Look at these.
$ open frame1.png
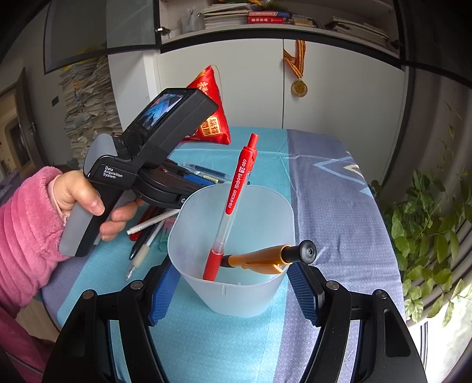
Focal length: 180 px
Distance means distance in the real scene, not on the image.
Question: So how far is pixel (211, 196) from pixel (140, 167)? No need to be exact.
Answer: Approximately 61 mm

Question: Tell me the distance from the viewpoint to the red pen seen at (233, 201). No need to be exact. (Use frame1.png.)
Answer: Approximately 112 mm

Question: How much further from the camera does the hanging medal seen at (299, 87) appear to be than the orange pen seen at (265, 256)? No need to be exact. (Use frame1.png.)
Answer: Approximately 444 mm

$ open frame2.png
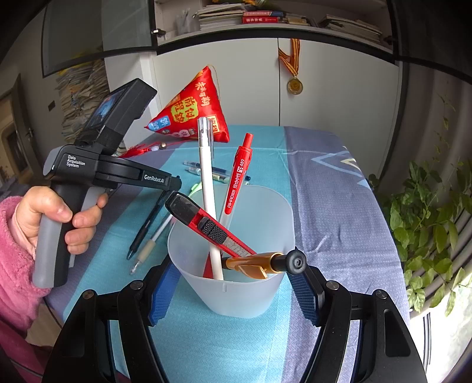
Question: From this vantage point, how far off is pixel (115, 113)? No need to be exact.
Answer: Approximately 110 mm

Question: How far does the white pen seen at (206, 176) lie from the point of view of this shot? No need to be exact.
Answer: Approximately 112 mm

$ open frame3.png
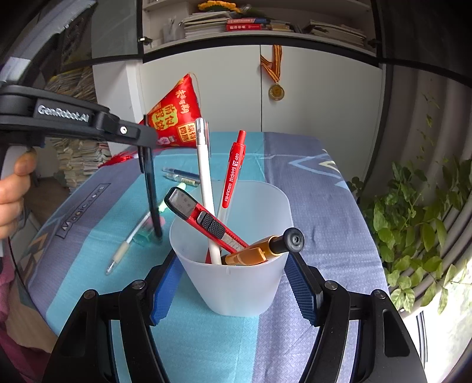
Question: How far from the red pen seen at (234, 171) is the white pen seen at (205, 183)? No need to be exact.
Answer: Approximately 21 mm

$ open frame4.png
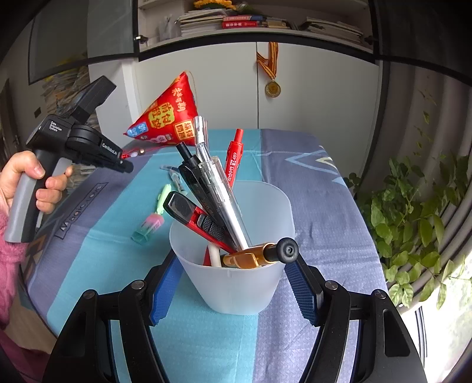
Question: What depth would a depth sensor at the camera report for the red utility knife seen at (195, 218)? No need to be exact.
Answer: Approximately 104 mm

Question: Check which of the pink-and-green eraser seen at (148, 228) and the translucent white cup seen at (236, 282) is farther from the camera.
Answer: The pink-and-green eraser

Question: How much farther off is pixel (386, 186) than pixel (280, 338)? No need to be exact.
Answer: Approximately 255 mm

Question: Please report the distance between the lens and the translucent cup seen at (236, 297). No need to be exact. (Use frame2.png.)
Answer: Approximately 95 mm

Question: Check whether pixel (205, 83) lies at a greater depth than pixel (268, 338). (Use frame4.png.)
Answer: Yes

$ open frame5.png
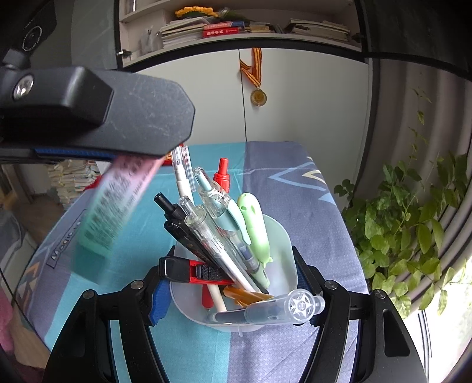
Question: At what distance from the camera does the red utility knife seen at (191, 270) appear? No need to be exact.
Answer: Approximately 92 mm

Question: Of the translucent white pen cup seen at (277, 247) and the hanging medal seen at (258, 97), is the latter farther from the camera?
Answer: Yes

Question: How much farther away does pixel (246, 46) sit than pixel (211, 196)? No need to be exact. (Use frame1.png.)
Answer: Approximately 352 mm

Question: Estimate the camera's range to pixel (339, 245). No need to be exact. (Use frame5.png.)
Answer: Approximately 199 mm

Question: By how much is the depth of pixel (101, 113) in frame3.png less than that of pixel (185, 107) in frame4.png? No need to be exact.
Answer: 303 mm

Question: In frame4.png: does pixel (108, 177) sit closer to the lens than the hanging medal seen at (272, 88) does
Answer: Yes

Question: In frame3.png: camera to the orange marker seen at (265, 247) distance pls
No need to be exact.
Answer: Approximately 77 mm

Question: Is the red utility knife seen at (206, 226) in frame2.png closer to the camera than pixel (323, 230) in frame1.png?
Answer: Yes

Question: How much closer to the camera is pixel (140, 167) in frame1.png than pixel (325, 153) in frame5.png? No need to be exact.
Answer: 566 mm

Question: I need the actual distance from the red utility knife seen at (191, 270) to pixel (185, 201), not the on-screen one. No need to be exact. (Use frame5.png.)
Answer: Approximately 38 mm

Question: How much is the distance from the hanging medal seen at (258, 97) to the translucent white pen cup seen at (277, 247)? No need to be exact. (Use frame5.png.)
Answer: Approximately 611 mm

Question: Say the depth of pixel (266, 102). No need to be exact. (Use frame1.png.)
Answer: Approximately 611 mm

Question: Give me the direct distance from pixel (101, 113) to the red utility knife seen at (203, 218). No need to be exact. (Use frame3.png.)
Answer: Approximately 89 mm

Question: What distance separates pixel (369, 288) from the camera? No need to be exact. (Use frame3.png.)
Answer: Approximately 135 mm

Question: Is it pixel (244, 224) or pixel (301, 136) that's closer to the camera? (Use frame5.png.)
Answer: Pixel (244, 224)

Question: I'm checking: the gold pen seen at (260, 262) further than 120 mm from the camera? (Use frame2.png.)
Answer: No

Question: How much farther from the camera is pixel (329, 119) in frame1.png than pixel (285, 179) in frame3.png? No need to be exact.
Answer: 286 mm

